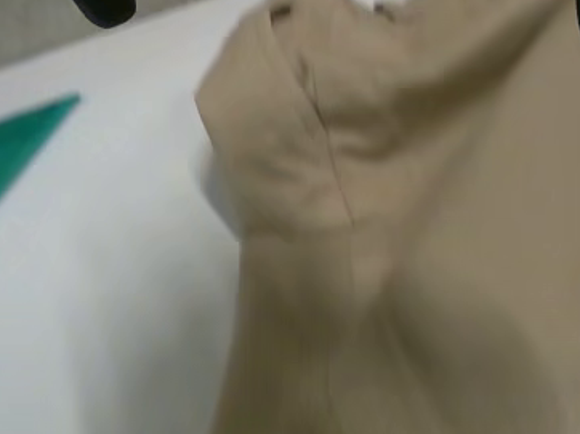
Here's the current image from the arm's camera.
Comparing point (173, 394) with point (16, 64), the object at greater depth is point (16, 64).
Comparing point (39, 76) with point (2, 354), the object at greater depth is point (39, 76).
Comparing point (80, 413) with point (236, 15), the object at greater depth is point (236, 15).
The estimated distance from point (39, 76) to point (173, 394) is 42.2 cm.
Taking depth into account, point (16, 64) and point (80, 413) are 46.9 cm apart.
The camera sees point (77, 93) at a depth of 52.2 cm.
